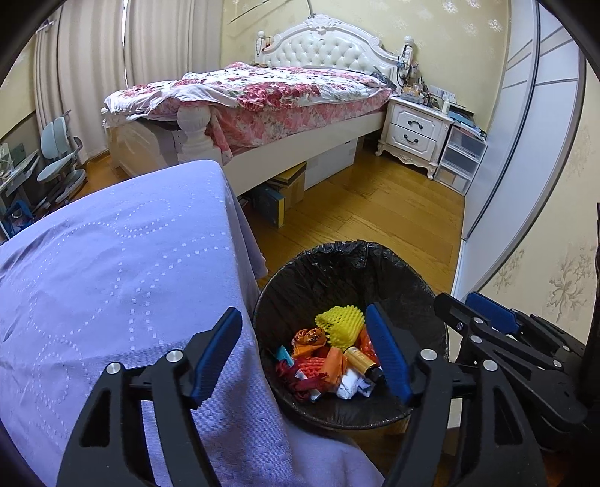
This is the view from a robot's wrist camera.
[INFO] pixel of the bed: (263, 97)
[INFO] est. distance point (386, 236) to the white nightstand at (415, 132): 102.6 centimetres
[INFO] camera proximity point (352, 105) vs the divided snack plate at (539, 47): no divided snack plate in this image
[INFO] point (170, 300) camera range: 13.6 centimetres
